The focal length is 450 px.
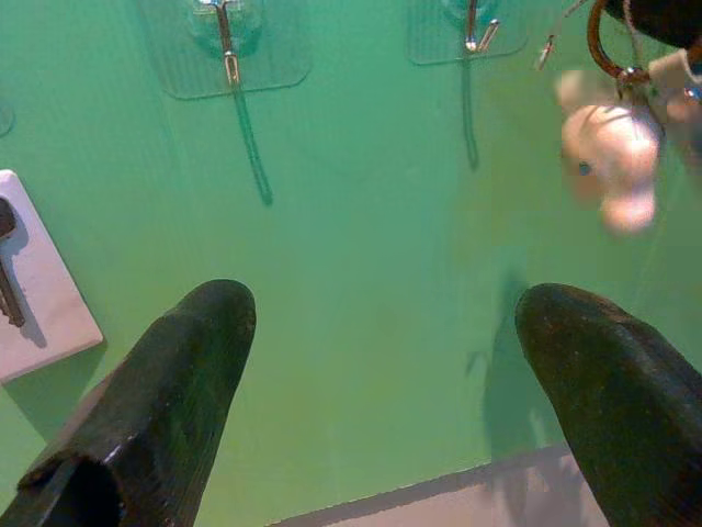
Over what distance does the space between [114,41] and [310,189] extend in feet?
0.287

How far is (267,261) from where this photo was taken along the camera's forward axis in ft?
0.678

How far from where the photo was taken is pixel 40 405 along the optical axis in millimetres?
215

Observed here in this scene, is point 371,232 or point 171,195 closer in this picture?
point 171,195

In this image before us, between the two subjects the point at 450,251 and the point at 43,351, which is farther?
the point at 450,251

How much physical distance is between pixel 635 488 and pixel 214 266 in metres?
0.174

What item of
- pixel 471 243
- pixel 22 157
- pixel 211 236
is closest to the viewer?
pixel 22 157

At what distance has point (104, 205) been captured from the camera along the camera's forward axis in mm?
175

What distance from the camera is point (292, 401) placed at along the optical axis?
0.841ft

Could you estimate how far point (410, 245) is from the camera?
220mm

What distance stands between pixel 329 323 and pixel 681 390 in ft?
0.597

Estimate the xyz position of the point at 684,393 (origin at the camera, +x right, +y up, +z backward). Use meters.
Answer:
(0.046, -0.018, -0.062)

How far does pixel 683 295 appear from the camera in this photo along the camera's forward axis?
11.30 inches

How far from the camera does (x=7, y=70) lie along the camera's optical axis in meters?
0.146

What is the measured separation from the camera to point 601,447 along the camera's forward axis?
7.2 cm

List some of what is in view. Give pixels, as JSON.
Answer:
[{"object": "pale fluffy charm", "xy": [610, 154]}]

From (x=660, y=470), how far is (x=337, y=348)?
19.1cm

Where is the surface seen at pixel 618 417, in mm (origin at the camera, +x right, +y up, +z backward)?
(41, -24, -69)
